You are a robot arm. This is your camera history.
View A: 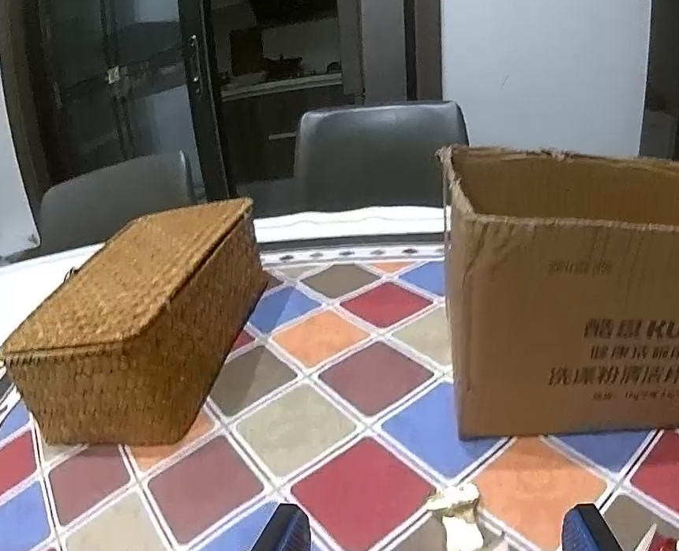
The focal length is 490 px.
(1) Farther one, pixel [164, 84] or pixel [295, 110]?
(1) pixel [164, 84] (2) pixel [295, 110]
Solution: 2
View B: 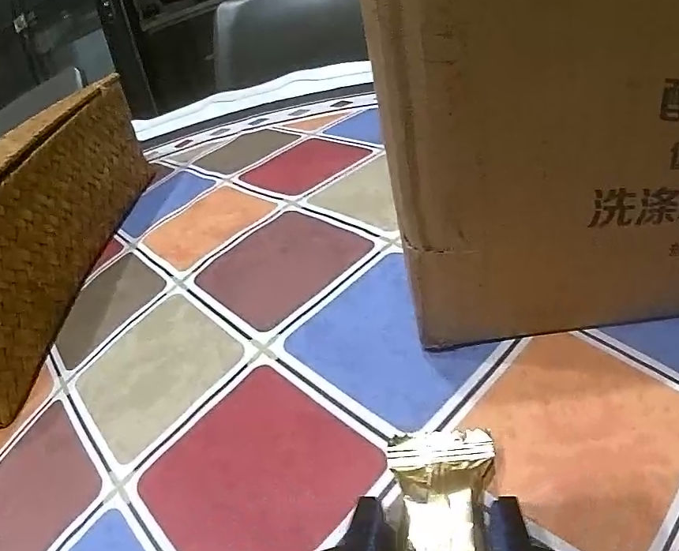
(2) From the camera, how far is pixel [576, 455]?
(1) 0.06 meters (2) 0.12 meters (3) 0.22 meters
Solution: 2
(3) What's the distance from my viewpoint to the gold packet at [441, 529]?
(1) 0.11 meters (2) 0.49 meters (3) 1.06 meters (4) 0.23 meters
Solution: 1
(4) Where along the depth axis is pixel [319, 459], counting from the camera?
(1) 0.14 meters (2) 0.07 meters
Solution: 1
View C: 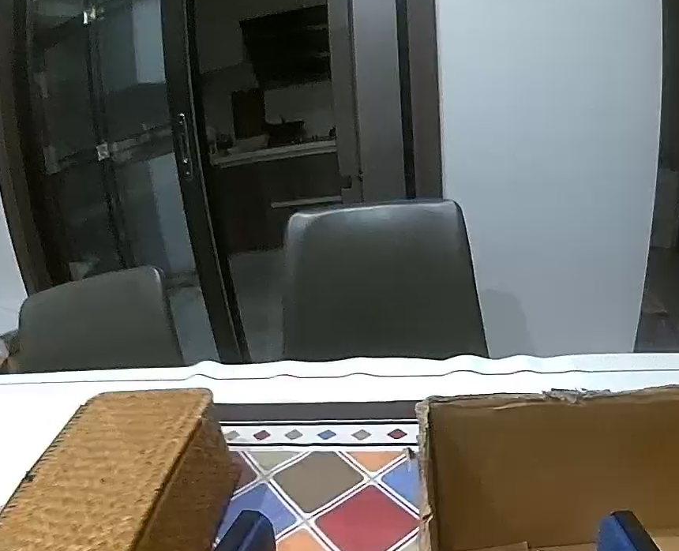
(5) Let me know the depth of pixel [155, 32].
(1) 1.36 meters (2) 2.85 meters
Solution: 1
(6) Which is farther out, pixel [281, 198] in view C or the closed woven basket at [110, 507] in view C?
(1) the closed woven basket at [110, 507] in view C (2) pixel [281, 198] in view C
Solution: 2
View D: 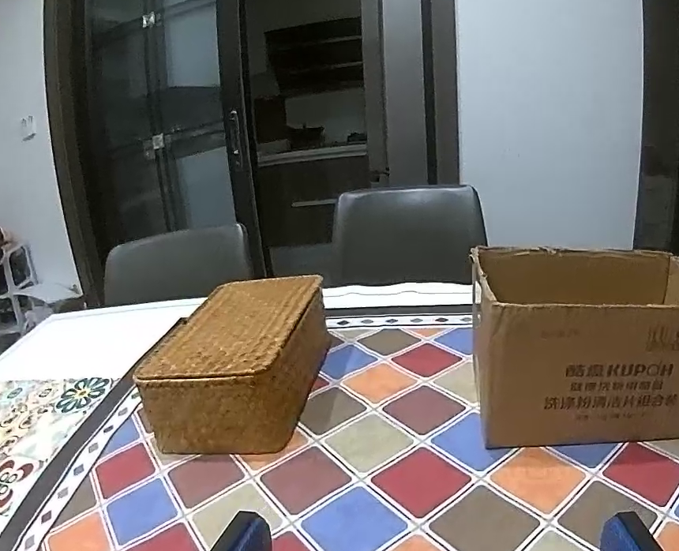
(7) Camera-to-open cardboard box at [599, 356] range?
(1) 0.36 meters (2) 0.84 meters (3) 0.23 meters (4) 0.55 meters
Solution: 1
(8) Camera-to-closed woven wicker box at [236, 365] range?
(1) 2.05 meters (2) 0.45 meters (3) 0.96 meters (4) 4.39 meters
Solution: 2
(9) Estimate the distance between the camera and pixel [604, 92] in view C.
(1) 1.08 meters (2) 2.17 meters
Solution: 1
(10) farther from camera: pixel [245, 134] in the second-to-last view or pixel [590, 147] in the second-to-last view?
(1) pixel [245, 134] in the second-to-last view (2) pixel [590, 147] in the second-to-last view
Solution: 1
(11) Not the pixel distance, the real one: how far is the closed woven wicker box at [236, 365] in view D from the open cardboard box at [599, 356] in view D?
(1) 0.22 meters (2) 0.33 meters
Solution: 2
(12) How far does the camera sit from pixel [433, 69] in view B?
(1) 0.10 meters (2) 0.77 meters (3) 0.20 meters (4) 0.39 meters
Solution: 1
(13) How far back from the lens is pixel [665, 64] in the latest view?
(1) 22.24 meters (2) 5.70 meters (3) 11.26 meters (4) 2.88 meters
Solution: 4
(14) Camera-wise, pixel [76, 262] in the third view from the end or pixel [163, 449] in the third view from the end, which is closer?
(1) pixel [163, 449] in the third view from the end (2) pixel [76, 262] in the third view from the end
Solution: 1
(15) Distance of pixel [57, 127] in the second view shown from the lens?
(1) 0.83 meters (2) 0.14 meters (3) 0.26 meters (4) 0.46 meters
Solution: 3
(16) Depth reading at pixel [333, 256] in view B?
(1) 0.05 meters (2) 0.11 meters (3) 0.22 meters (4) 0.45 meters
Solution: 3
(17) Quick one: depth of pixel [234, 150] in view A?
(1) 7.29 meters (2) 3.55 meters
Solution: 2
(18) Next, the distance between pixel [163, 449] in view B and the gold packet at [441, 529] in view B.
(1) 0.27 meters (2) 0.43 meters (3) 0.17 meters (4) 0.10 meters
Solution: 4
